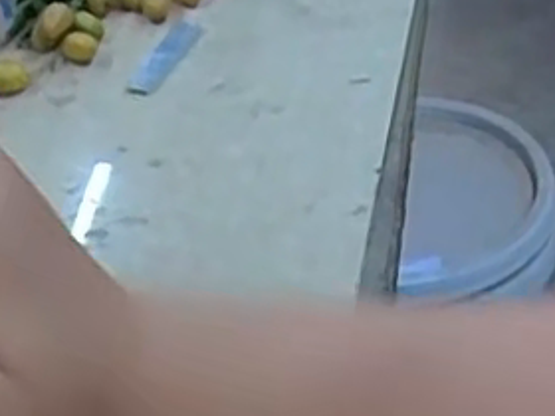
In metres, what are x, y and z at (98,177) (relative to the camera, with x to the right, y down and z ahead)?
(-0.104, -0.018, 0.680)

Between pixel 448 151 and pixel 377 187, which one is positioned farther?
pixel 448 151

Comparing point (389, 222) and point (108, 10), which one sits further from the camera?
point (108, 10)

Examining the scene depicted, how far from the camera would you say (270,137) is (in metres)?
0.694

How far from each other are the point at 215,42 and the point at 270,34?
3.8cm

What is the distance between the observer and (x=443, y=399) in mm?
288

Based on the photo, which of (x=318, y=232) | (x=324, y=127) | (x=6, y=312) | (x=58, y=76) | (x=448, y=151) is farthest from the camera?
(x=448, y=151)

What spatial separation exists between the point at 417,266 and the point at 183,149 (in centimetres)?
40.8

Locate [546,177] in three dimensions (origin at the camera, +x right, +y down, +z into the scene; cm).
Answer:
(25.7, -2.9, 110.1)

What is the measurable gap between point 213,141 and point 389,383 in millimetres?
429

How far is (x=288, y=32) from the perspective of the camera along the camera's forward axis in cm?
78.5

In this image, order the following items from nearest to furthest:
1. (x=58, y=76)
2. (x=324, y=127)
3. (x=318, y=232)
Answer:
1. (x=318, y=232)
2. (x=324, y=127)
3. (x=58, y=76)

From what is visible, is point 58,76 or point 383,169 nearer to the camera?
point 383,169

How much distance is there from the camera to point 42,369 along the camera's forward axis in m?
0.214

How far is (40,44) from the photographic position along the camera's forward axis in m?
0.792

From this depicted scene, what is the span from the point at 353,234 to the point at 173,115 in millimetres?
160

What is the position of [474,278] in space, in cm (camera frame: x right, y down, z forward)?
(18.0, 6.4, 106.2)

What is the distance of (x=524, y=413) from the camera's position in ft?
0.958

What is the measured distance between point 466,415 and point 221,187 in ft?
1.288

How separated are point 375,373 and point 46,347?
9.6cm

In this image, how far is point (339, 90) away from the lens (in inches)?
28.39

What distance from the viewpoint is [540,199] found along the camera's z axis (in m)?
1.068

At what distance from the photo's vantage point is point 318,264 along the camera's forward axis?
0.609 metres
